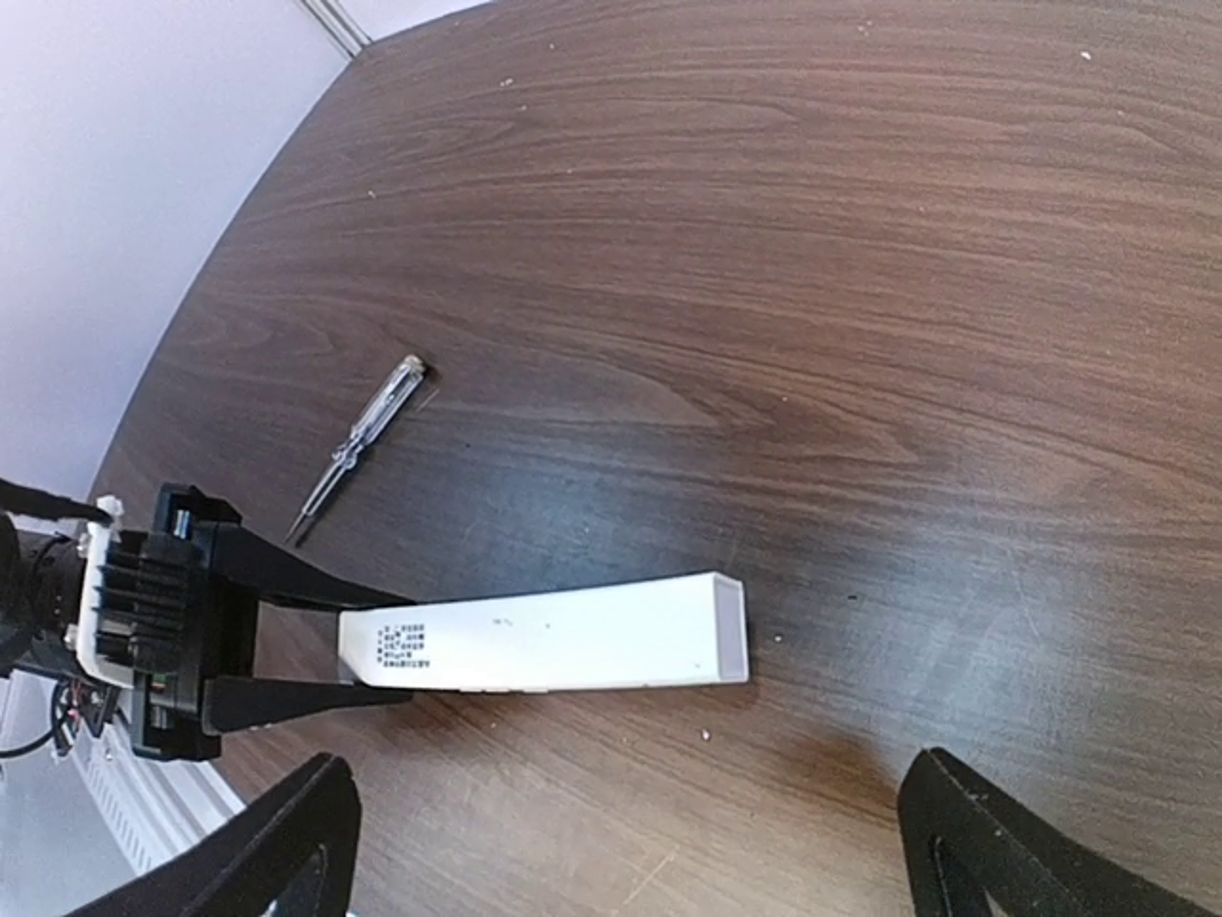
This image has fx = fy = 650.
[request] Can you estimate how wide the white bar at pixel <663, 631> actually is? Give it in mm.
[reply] That'd be about 27mm.
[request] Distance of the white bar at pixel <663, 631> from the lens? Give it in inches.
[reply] Depth: 6.4in.
